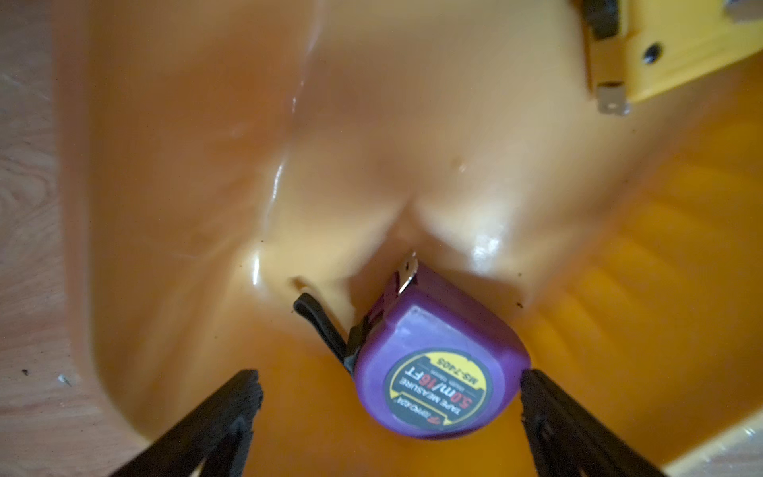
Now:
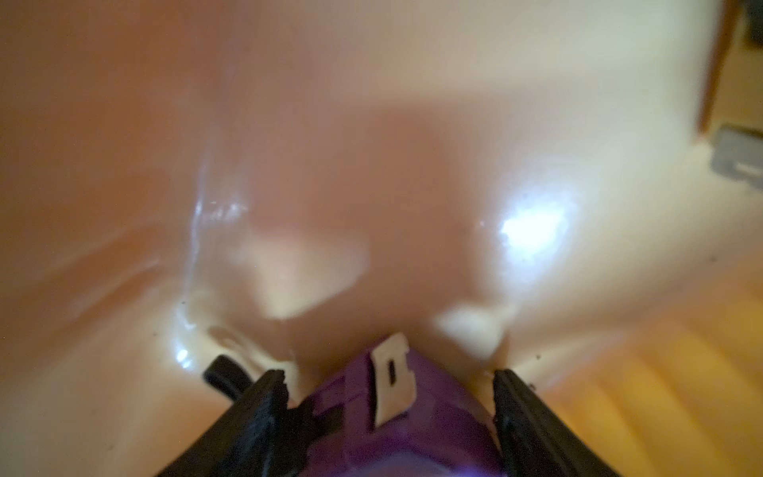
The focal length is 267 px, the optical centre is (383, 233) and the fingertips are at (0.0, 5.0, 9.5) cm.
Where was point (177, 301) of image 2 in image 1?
[257, 239]
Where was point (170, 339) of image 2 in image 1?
[251, 271]
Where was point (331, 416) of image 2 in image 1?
[376, 318]
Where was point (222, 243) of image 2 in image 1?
[292, 199]
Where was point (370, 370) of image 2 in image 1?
[396, 276]
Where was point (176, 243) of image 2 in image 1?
[264, 189]
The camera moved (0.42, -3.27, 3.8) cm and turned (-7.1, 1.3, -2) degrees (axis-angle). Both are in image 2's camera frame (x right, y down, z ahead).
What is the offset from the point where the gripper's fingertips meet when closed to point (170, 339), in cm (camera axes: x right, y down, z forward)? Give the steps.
Match in image 1: (251, 271)
Lens distortion: small
With the camera's turn undone = (251, 271) rotated by (7.1, -1.3, 2) degrees = (244, 233)
Shift in y = 233 − 339 = -106 px
Pixels from centre = 233 − 233 = 0 px
Depth = (focal length × move down − pixels from centre × move ahead) ÷ shift = (267 × (-3.27) − 0 × 3.8) ÷ (-106) = (-873.09 − 0) ÷ (-106) = -873.09 ÷ (-106) = 8.2 cm
Right of the camera ≈ -6.6 cm
Down from the camera ≈ 3.1 cm
From the fingertips = (right, down, depth) − fingertips = (-6.6, 3.1, 8.2) − (0.0, 5.0, 9.5) = (-6.6, -1.9, -1.3) cm
Between the fingers? no
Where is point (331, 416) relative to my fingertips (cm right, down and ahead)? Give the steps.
Match in image 1: (376, 318)
Lens distortion: small
With the camera's turn undone = (376, 318) rotated by (7.1, -1.3, 2) degrees = (368, 282)
Shift in y = 282 − 416 = -134 px
Pixels from centre = 282 − 233 = 49 px
Depth = (focal length × move down − pixels from centre × move ahead) ÷ shift = (267 × (-3.27) − 49 × 3.8) ÷ (-134) = (-873.09 − 186.2) ÷ (-134) = -1059.29 ÷ (-134) = 7.9 cm
Right of the camera ≈ -1.5 cm
Down from the camera ≈ 5.1 cm
From the fingertips = (right, down, depth) − fingertips = (-1.5, 5.1, 7.9) − (0.0, 5.0, 9.5) = (-1.5, 0.1, -1.6) cm
Between the fingers? yes
